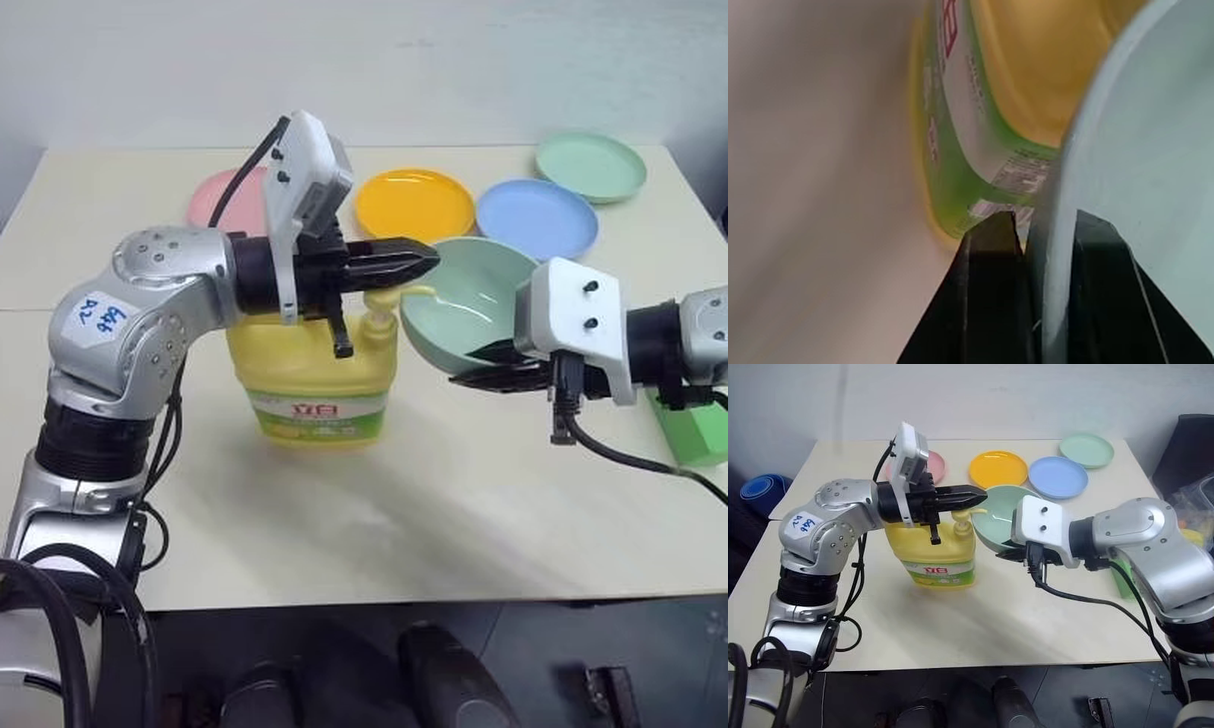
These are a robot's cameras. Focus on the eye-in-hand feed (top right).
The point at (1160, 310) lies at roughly 6.6 centimeters from the camera.
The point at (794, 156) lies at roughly 24.1 centimeters from the camera.
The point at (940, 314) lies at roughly 6.8 centimeters from the camera.
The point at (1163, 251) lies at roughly 12.3 centimeters from the camera.
